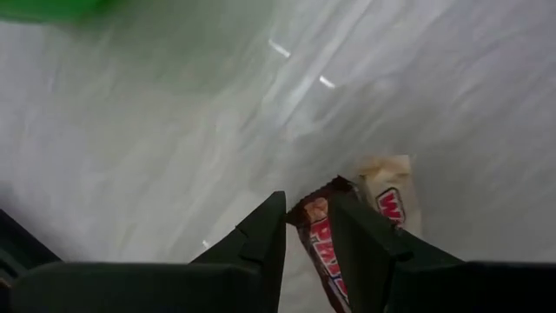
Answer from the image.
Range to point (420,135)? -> Roughly 12.7 cm.
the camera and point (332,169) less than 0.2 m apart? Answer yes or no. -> Yes.
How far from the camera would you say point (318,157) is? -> Roughly 13.8 cm.
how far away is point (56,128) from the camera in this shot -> Roughly 16.9 cm.
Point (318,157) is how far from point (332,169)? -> Roughly 0.9 cm.
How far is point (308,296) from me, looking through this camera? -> Roughly 15.1 cm.
